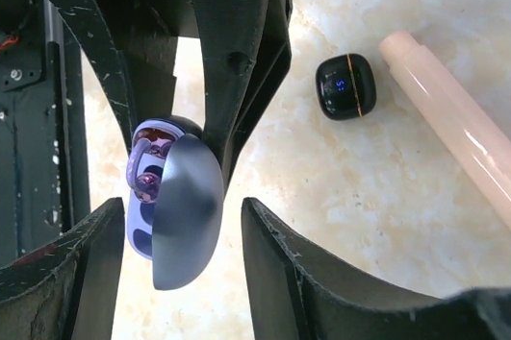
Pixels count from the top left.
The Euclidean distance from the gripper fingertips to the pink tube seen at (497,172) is twenty-four centimetres.
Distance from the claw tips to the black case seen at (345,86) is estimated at twenty-three centimetres.
